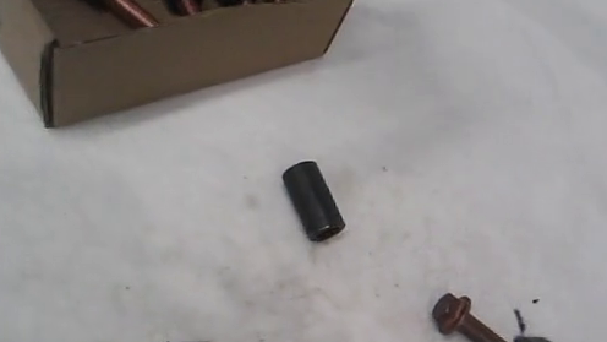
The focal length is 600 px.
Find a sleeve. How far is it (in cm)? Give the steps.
Position in the image: (313, 200)
Edges: (295, 164), (330, 238)
Size in pixels = sqrt((330 - 295)^2 + (238 - 164)^2) = 82 px
True size ≈ 3.8 cm
Depth = focal length * true size / size in pixels = 600 * 3.8 / 82 = 27.8 cm
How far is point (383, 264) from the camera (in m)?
0.289
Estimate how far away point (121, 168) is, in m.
0.257
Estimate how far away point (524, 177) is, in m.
0.363
